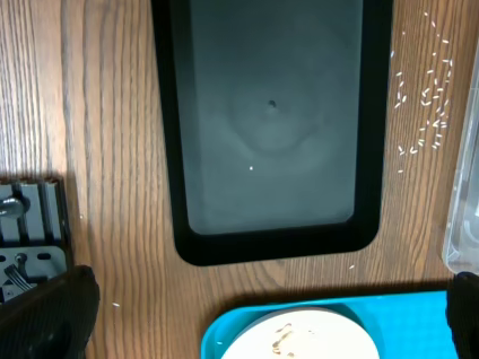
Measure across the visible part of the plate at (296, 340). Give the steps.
Real size ≈ 13.9 cm
Edge pixels: (242, 333), (367, 333)
Size in the image = 367 − 242 = 125 px
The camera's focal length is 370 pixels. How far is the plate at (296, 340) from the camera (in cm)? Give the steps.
Distance from the camera = focal length × real size / size in the image = 370 × 13.9 / 125 = 41.1 cm
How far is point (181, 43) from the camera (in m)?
0.307
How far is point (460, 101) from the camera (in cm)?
36.6
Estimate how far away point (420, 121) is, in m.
0.365
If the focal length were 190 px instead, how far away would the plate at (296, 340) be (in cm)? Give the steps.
Distance from the camera = focal length × real size / size in the image = 190 × 13.9 / 125 = 21.1 cm
